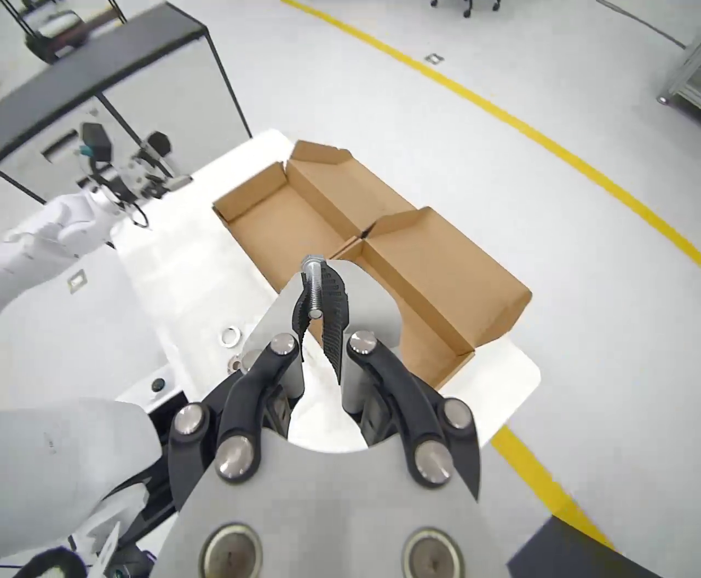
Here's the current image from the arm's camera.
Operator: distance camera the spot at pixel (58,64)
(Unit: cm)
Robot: About 69.7 centimeters from the camera.
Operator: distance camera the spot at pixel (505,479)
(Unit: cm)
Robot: About 103.6 centimeters from the camera.
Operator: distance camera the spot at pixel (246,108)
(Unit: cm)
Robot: About 200.5 centimeters from the camera.
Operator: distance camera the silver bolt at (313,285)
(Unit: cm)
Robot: About 12.5 centimeters from the camera.
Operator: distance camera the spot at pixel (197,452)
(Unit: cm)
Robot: About 6.4 centimeters from the camera.
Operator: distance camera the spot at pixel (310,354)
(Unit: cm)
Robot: About 55.8 centimeters from the camera.
